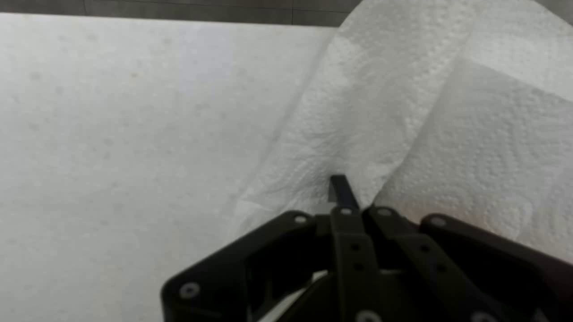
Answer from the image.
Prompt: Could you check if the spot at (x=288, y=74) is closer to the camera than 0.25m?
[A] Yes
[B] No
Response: A

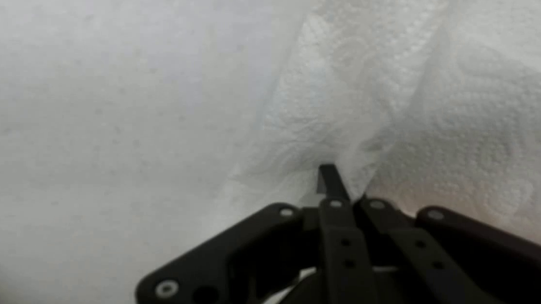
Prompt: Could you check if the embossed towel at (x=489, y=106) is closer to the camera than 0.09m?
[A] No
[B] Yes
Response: A

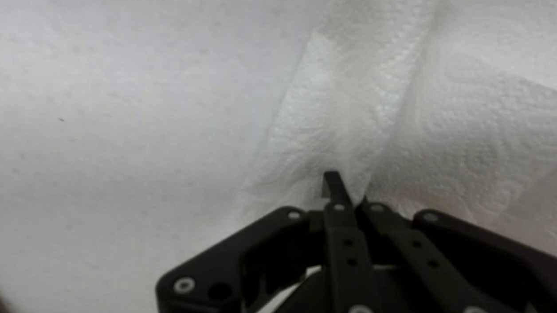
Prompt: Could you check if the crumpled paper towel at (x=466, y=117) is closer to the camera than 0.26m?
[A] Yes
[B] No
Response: A

